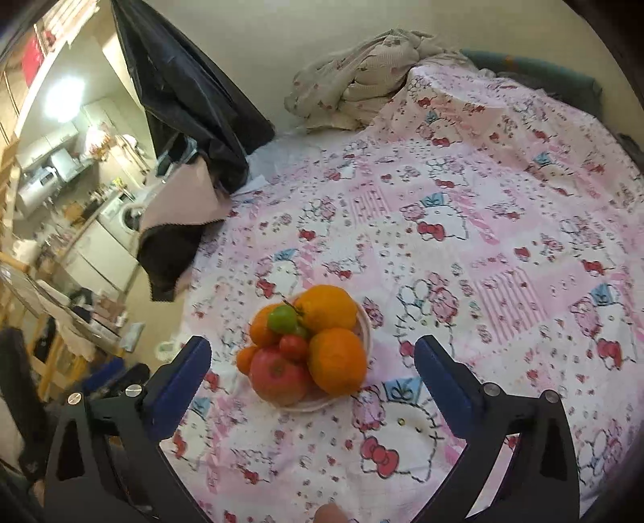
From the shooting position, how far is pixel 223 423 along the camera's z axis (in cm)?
31.5

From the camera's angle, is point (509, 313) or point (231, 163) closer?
point (509, 313)

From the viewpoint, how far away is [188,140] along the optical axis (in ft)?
2.758

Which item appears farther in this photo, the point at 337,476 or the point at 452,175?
the point at 452,175

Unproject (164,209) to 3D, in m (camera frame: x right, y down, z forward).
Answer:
(-0.391, -0.154, 0.561)

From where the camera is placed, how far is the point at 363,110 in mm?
800

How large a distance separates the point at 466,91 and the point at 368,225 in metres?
0.543

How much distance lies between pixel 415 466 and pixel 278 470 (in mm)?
172

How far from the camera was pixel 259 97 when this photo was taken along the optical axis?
1.272m

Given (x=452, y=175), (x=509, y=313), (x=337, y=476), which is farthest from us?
(x=452, y=175)

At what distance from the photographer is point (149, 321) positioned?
1.519 metres

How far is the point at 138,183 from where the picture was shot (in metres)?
2.415

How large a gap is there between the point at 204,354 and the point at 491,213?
0.470m

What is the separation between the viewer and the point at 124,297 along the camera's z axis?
81.74 inches

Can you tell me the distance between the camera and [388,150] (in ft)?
2.146

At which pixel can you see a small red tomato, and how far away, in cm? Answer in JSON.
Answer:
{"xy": [294, 347], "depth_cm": 26.7}

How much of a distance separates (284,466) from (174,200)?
0.671 m

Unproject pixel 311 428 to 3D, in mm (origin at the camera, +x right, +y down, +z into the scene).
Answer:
(0, 210, 276)
